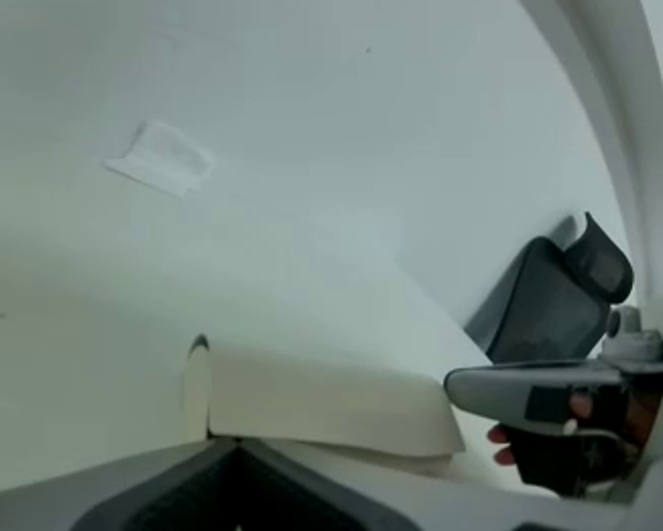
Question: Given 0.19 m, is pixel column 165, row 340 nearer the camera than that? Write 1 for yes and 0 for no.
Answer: 1

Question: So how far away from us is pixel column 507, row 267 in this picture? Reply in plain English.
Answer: It's about 0.837 m away.

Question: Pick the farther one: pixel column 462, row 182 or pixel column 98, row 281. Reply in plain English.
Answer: I think pixel column 462, row 182.

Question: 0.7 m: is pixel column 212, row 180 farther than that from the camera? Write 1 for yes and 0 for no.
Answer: 0

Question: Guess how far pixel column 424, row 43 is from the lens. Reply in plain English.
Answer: About 0.439 m from the camera.

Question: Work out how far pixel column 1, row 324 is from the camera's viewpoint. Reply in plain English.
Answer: It's roughly 0.086 m from the lens.

